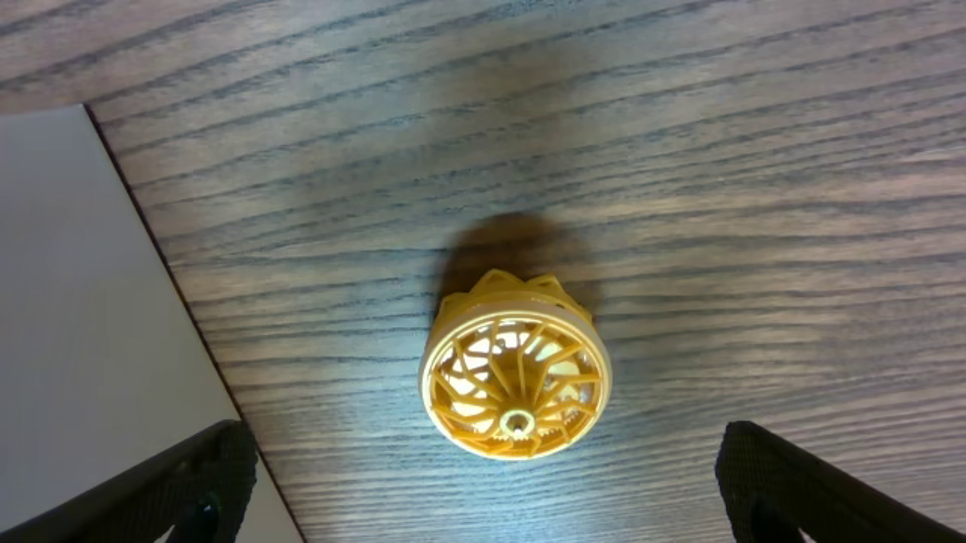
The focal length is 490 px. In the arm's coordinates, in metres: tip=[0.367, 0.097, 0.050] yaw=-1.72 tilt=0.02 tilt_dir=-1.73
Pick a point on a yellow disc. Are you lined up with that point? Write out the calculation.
Yellow disc: pixel (515, 371)
Where the gripper would land: (475, 353)
Offset right in the picture ≈ 0.010 m
Offset up in the picture ≈ -0.004 m
Picture right, in the arm's axes = (cos(yaw), sin(yaw)) = (cos(-1.72), sin(-1.72)) = (-0.149, -0.989)
Picture up, in the arm's axes = (-sin(yaw), cos(yaw)) = (0.989, -0.149)
Move = offset right × picture right + offset up × picture up = 0.010 × (-0.149, -0.989) + (-0.004) × (0.989, -0.149) = (-0.005, -0.009) m
New position = tip + move = (0.367, 0.097) + (-0.005, -0.009) = (0.362, 0.088) m
Length of the move = √((-0.005)² + (-0.009)²) = 0.010 m
Lined up (within 0.02 m)? 0.010 < 0.02, so yes
